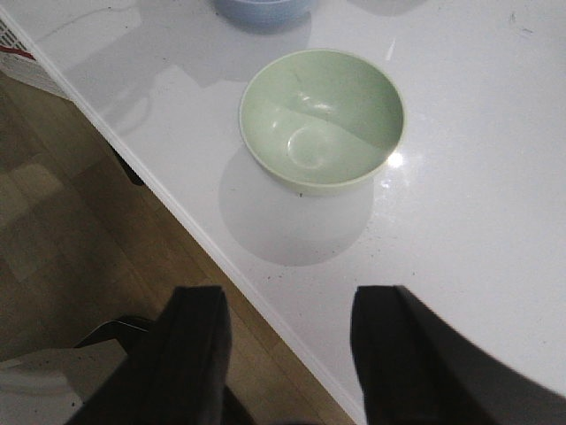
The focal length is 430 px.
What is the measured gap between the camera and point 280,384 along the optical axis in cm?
103.8

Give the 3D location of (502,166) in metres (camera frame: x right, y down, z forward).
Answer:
(0.201, -0.033, 0.397)

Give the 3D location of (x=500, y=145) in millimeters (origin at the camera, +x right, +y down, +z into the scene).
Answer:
(204, -52, 406)

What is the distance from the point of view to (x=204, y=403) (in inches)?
3.12

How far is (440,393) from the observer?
0.077 m

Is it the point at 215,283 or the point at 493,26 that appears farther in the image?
the point at 215,283

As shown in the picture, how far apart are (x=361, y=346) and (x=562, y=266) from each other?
0.333m

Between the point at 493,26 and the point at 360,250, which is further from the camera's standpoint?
the point at 493,26

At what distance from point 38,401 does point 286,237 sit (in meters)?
0.517

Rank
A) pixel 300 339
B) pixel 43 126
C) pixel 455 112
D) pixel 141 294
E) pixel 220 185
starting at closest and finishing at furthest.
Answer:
pixel 300 339 → pixel 220 185 → pixel 455 112 → pixel 141 294 → pixel 43 126

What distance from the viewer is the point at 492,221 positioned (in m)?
0.375

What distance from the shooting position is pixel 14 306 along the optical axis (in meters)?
1.126

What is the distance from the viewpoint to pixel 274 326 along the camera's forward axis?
0.343 m

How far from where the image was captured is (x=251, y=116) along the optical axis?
36.3cm

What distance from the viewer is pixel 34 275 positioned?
1158 mm

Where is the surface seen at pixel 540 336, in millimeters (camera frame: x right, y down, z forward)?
(199, 102, 336)

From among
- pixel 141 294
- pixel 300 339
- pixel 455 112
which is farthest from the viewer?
pixel 141 294

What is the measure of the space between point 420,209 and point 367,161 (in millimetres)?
62

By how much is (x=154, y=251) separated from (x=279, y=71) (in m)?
0.912

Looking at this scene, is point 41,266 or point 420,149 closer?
point 420,149

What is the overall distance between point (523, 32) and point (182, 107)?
14.43 inches

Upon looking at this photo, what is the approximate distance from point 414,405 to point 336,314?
0.275 metres

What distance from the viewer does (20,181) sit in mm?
1269
